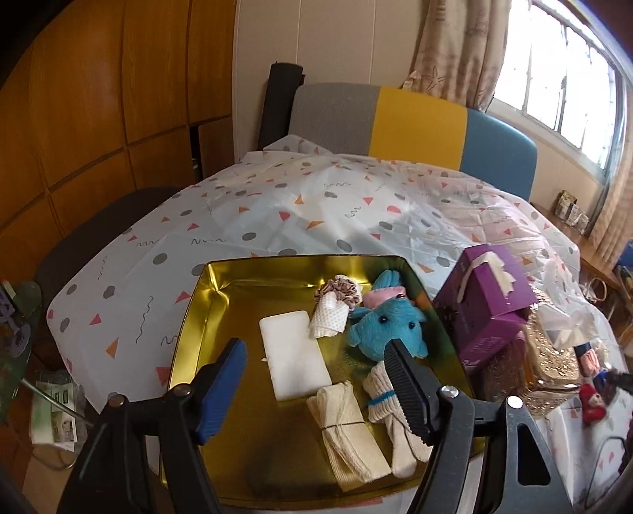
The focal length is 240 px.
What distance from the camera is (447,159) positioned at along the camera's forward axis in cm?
78.7

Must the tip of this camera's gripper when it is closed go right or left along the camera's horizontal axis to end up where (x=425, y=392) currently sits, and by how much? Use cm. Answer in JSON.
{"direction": "right", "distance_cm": 3.9}

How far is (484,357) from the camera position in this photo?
21.0 centimetres

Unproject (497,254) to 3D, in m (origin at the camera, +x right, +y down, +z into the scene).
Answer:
(0.203, -0.024, 0.213)

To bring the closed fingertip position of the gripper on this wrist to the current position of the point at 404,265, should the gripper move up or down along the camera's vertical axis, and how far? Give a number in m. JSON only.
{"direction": "up", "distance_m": 0.050}

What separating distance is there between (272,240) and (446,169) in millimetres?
793

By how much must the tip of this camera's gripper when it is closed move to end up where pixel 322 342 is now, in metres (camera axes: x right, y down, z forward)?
(0.010, 0.043, 0.147)

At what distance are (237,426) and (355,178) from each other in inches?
23.41

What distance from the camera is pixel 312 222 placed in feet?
1.527

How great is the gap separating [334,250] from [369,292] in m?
0.120

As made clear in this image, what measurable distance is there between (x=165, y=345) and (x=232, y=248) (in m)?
0.213

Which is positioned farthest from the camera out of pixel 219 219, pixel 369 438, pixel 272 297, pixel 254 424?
pixel 219 219

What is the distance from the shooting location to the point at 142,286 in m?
0.332

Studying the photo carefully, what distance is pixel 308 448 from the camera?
186 mm

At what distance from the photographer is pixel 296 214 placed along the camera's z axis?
496 mm

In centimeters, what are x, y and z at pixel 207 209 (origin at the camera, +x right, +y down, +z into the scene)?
(-24.8, -15.4, 51.3)

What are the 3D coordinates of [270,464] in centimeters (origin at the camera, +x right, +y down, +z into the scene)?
(-4.0, 17.3, 17.0)

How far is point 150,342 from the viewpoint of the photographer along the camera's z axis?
0.257 meters

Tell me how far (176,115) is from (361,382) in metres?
1.262

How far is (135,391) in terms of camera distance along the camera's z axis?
0.203 m

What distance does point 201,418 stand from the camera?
0.062m

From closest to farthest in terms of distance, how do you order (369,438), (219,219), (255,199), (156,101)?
(369,438), (219,219), (255,199), (156,101)

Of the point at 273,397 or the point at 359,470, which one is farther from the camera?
the point at 273,397

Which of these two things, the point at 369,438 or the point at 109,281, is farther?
the point at 109,281

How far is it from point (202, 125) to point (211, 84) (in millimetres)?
260

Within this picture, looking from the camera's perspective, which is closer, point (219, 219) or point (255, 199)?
point (219, 219)

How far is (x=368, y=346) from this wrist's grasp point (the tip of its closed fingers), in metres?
0.120
